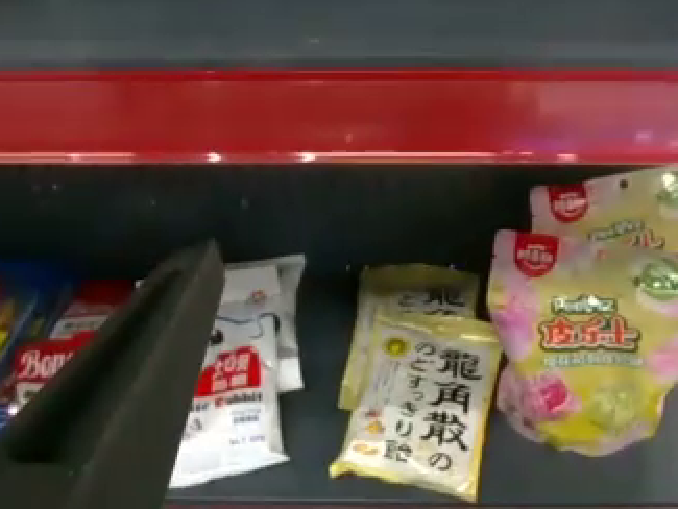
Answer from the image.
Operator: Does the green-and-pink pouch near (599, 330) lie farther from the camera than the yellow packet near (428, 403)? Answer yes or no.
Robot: No.
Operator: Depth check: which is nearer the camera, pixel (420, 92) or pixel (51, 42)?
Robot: Pixel (420, 92).
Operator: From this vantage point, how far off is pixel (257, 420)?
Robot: Approximately 0.645 meters.
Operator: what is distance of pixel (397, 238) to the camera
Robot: Approximately 0.773 meters.
